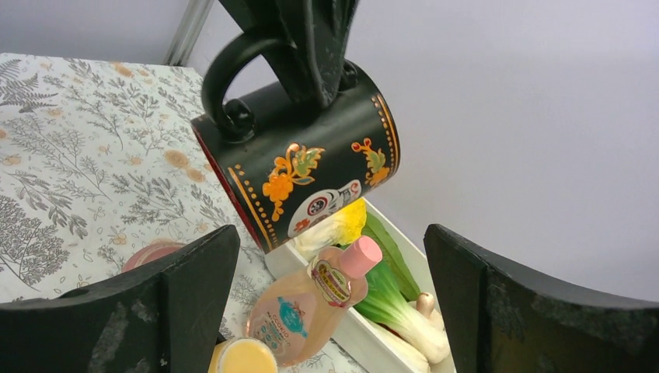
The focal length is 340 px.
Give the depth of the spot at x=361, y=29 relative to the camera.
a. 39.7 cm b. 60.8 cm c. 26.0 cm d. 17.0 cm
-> b. 60.8 cm
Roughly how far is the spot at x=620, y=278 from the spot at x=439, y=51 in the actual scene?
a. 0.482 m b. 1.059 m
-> a. 0.482 m
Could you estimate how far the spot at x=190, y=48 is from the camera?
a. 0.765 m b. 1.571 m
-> a. 0.765 m
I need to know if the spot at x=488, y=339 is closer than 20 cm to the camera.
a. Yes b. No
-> a. Yes
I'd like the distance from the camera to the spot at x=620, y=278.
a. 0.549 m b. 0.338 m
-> a. 0.549 m
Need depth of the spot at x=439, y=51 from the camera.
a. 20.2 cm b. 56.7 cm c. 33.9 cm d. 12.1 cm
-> b. 56.7 cm
